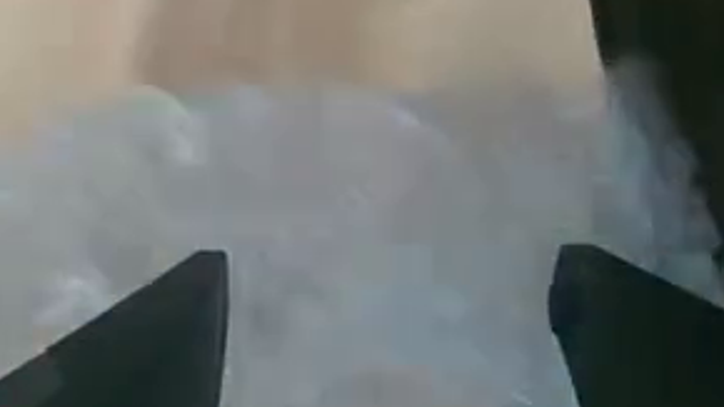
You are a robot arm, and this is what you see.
**Question:** i need the depth for the surface at (58, 181)
**Answer:** 0.208 metres

**Question:** How far back from the lens is the surface at (101, 111)?
**Answer:** 0.213 metres

**Question:** Which of the two, the surface at (101, 280) or the surface at (685, 186), is further from the camera?
**Answer:** the surface at (101, 280)

**Question:** Distance between the surface at (685, 186) and the surface at (101, 111) please
**Answer:** 0.147 metres

